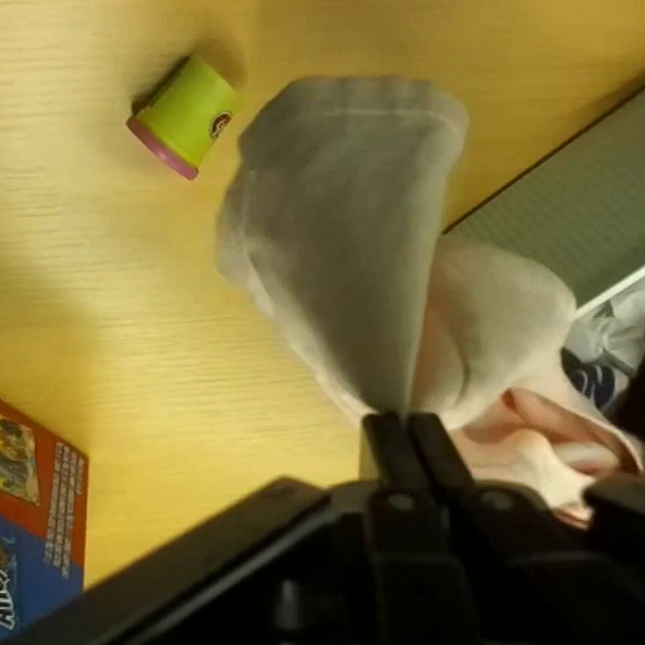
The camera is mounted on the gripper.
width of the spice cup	0.059 metres
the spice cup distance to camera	0.449 metres
